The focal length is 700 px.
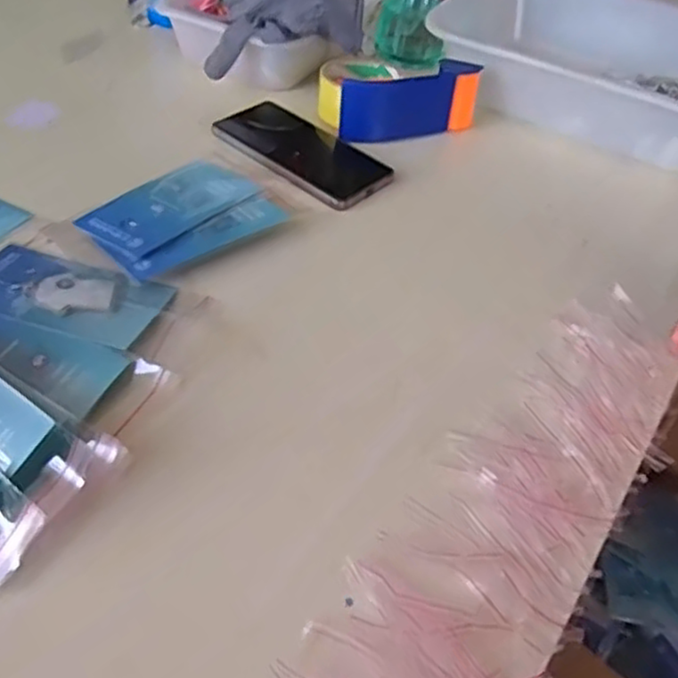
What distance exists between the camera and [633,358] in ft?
1.603

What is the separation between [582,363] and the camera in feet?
1.580

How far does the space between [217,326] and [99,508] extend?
15.3 centimetres

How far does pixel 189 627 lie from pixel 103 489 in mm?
87

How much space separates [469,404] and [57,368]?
0.837 ft

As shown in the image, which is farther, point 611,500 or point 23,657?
point 611,500

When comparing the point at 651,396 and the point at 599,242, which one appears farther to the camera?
the point at 599,242

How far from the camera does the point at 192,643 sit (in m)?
0.331

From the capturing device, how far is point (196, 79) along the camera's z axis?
0.733 metres

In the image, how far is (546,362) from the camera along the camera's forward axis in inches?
19.07

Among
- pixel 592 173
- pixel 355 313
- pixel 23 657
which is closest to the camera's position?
pixel 23 657

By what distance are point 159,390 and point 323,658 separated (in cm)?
18.3

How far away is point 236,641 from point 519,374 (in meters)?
0.248

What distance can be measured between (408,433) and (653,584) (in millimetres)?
703

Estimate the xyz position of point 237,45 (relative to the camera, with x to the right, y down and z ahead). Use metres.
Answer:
(-0.101, -0.290, 0.676)

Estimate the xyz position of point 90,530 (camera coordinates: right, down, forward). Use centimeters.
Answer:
(-12.8, 9.8, 36.0)

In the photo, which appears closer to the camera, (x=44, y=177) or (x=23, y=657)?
(x=23, y=657)

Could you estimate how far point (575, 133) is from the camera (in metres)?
0.699

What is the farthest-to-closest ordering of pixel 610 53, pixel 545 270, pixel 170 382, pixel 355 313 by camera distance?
pixel 610 53, pixel 545 270, pixel 355 313, pixel 170 382

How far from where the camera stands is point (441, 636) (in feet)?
1.117

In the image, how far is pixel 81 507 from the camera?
0.366m

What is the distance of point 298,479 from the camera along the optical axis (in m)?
0.391

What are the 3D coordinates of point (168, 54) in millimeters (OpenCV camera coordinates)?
(-190, -318, 764)
